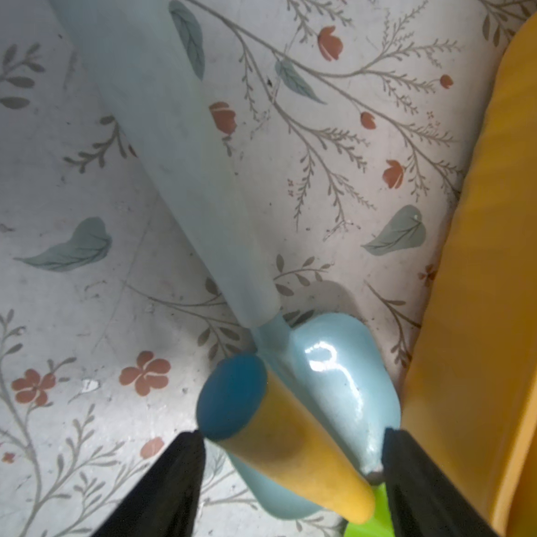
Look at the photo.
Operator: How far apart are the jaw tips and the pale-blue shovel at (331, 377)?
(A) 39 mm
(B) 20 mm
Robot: A
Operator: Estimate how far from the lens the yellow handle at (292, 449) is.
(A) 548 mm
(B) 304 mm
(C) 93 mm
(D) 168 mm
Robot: C
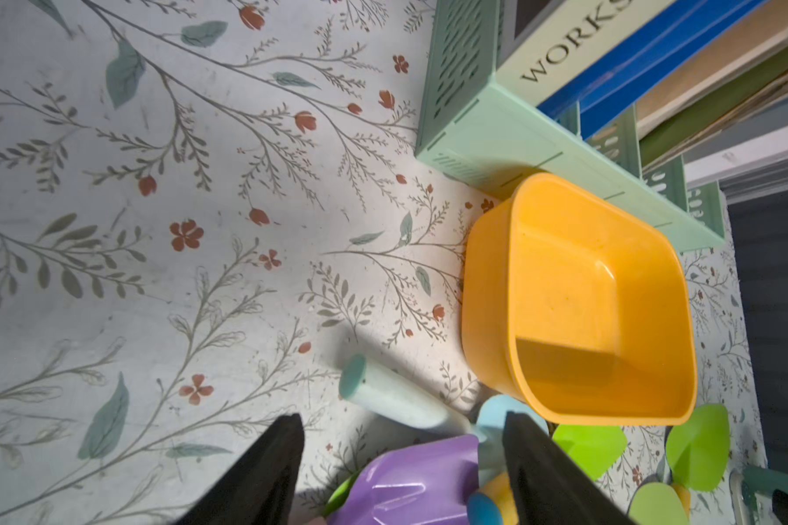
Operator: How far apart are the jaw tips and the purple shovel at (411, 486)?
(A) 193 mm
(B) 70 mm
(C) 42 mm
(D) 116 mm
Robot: D
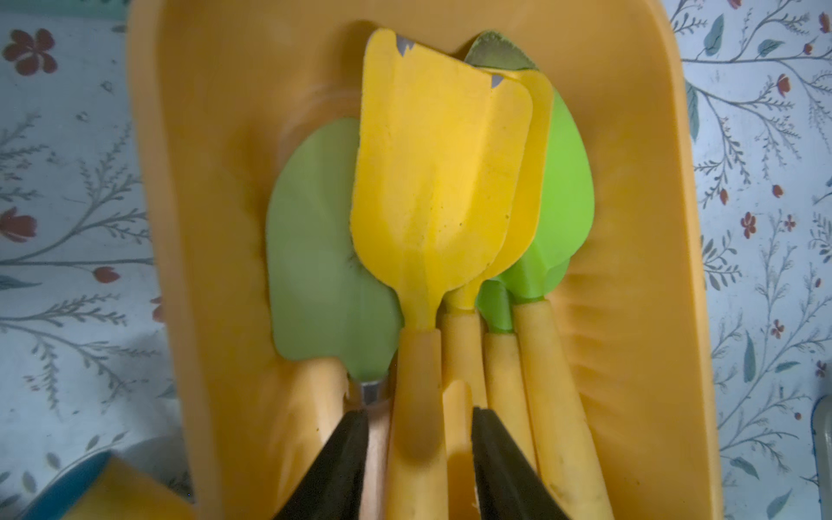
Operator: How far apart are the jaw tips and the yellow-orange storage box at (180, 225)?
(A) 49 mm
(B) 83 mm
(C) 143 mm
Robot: B
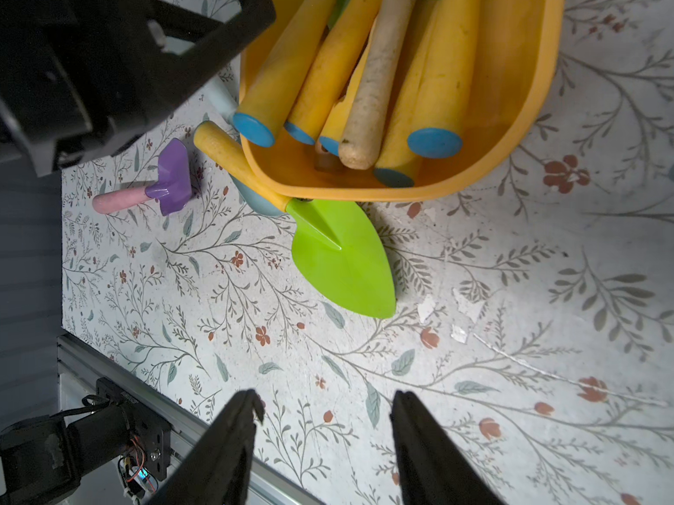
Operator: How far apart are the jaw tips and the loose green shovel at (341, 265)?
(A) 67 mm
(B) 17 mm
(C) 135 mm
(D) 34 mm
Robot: C
